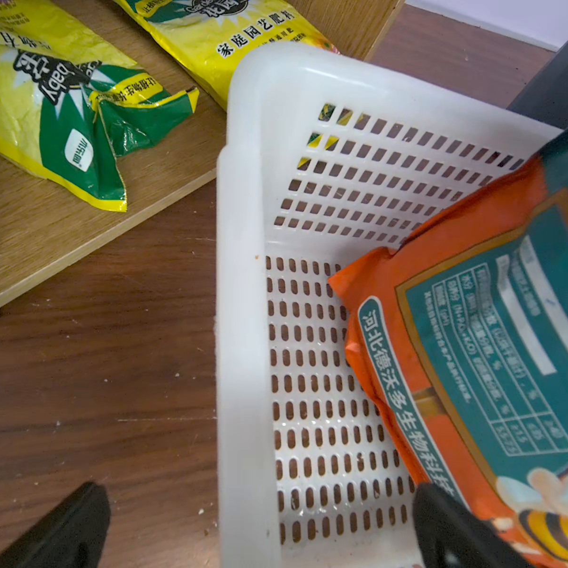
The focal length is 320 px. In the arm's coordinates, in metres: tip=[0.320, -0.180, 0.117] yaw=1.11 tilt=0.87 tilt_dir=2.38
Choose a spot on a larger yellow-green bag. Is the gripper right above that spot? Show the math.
Larger yellow-green bag: pixel (4, 64)
Spot straight below the gripper: (255, 480)
Gap right in the picture ≈ -0.111 m
Gap up in the picture ≈ 0.164 m
Picture right, in the arm's axes = (cos(yaw), sin(yaw)) = (cos(1.11), sin(1.11)) = (0.445, 0.896)
Picture up, in the arm's axes = (-sin(yaw), cos(yaw)) = (-0.896, 0.445)
Move = gap right × picture right + gap up × picture up = -0.111 × (0.445, 0.896) + 0.164 × (-0.896, 0.445) = (-0.196, -0.026) m
Goal = tip + move = (0.320, -0.180) + (-0.196, -0.026) = (0.124, -0.206) m
Length of the move = √((-0.196)² + (-0.026)²) = 0.198 m
Lined up (within 0.02 m)? 0.198 ≥ 0.02, so no
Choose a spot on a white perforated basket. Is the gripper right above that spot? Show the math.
White perforated basket: pixel (355, 148)
Spot straight below the gripper: (255, 480)
Gap right in the picture ≈ 0.058 m
Gap up in the picture ≈ 0.140 m
Picture right, in the arm's axes = (cos(yaw), sin(yaw)) = (cos(1.11), sin(1.11)) = (0.445, 0.896)
Picture up, in the arm's axes = (-sin(yaw), cos(yaw)) = (-0.896, 0.445)
Move = gap right × picture right + gap up × picture up = 0.058 × (0.445, 0.896) + 0.140 × (-0.896, 0.445) = (-0.100, 0.114) m
Goal = tip + move = (0.320, -0.180) + (-0.100, 0.114) = (0.220, -0.066) m
Length of the move = √((-0.100)² + 0.114²) = 0.152 m
Lined up (within 0.02 m)? 0.152 ≥ 0.02, so no
